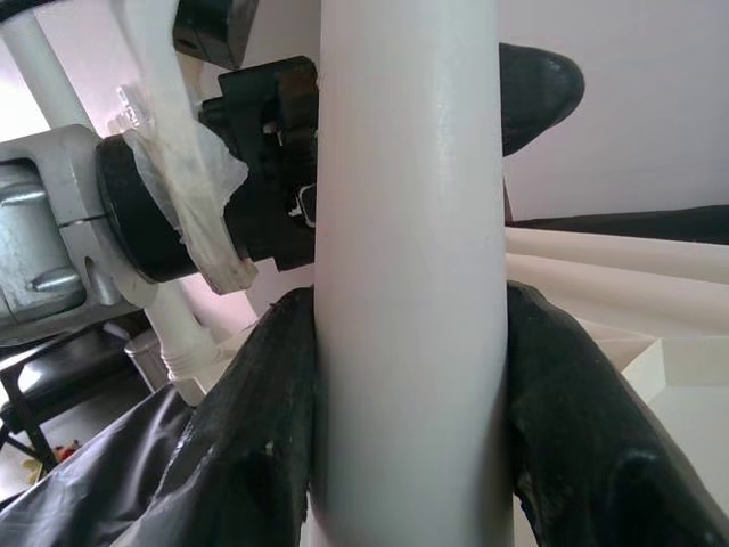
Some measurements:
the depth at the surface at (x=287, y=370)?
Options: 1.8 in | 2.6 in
2.6 in
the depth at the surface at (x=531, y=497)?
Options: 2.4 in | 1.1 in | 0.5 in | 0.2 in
2.4 in
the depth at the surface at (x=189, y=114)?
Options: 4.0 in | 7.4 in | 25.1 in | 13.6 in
4.0 in
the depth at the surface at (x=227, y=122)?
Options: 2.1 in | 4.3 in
4.3 in
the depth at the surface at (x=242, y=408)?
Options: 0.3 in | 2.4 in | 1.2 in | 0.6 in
2.4 in
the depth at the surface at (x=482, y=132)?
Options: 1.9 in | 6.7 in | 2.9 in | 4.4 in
2.9 in
